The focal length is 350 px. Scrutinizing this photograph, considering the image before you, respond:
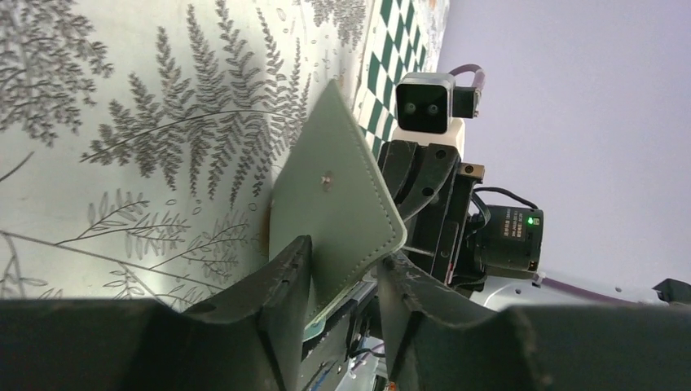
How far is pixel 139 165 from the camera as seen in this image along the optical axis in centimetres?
12.8

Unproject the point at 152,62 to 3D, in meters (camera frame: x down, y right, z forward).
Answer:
(-0.049, -0.070, 0.124)

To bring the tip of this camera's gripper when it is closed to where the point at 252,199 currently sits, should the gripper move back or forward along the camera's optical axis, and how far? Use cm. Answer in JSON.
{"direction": "forward", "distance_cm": 5.4}

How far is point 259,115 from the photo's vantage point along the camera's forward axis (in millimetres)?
192

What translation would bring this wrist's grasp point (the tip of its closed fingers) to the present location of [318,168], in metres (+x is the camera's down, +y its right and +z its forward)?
(-0.033, -0.011, 0.010)

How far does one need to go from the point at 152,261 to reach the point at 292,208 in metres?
0.068

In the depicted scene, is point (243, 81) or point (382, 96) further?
point (382, 96)

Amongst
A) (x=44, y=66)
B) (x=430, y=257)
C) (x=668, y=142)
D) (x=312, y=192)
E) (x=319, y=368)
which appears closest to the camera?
(x=44, y=66)

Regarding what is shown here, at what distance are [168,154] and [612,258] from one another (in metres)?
0.881

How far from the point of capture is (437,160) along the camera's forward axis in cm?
24.5

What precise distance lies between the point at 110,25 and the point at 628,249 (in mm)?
919

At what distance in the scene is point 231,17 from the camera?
0.157m

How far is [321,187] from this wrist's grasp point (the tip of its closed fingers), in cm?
2.6

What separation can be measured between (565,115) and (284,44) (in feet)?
2.466

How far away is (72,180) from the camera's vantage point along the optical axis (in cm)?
10.7

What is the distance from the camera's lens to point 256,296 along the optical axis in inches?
3.20

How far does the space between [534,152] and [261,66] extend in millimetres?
748

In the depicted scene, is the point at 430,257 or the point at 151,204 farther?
the point at 430,257

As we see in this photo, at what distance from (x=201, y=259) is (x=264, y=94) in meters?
0.094

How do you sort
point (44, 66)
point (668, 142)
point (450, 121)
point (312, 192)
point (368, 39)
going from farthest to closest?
point (668, 142)
point (368, 39)
point (450, 121)
point (312, 192)
point (44, 66)

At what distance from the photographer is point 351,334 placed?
0.500 metres

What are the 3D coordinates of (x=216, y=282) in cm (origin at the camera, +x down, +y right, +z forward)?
(4.5, -7.0, 18.8)

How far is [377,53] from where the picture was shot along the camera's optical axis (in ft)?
1.201

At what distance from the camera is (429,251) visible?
0.239 meters

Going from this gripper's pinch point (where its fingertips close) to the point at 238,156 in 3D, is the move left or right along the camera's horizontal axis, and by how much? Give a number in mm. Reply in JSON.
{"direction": "left", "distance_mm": 55}

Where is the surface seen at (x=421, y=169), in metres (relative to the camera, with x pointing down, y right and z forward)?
(-0.021, 0.052, 0.246)

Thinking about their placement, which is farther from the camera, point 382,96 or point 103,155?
point 382,96
